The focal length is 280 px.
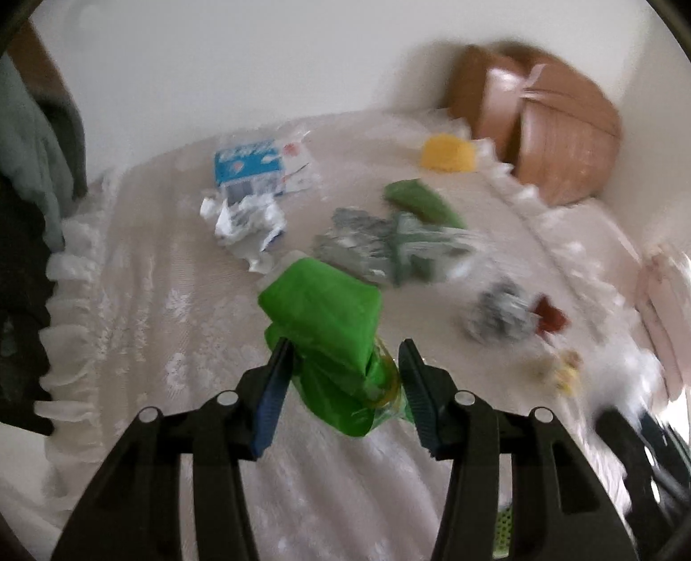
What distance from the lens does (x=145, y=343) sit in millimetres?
199

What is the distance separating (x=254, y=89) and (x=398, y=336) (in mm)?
407

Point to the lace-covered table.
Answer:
(140, 303)

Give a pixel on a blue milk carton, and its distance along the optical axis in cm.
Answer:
(256, 167), 27.1 cm

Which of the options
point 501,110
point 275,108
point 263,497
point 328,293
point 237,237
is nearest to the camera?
point 328,293

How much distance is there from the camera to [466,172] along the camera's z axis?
0.375 meters

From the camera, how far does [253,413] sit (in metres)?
0.071

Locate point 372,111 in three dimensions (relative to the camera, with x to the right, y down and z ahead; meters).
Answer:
(0.053, -0.324, 0.453)

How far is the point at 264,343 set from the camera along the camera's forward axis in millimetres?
216

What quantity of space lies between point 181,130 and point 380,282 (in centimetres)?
38.4

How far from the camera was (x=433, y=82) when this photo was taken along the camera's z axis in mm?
430

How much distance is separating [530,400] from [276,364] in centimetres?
24.6

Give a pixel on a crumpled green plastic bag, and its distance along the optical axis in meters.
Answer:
(326,322), 0.084 meters

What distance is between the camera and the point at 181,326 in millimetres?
213

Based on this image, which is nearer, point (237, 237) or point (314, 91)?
point (237, 237)

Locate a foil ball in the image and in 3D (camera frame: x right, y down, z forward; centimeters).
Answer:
[496,309], at (12.9, 2.5, 20.9)

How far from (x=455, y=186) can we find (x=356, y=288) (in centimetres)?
32.4

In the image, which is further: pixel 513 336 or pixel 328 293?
pixel 513 336

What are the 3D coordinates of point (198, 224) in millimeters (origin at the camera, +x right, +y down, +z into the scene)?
(-164, -62, 272)

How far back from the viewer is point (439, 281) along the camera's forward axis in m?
0.263

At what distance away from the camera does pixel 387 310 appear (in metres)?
0.242
